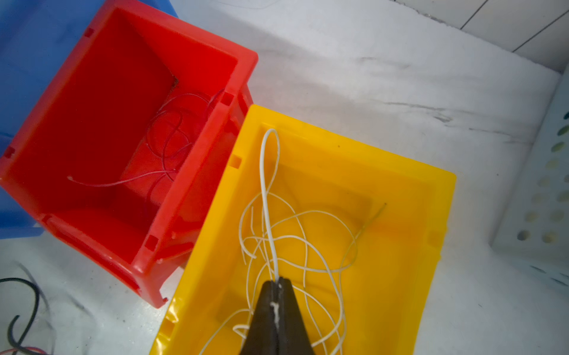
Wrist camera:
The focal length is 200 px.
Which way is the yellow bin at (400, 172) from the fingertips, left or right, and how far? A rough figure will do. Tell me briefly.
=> About 7 cm right, I think.
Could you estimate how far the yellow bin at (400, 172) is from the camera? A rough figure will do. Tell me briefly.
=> 11 cm, roughly.
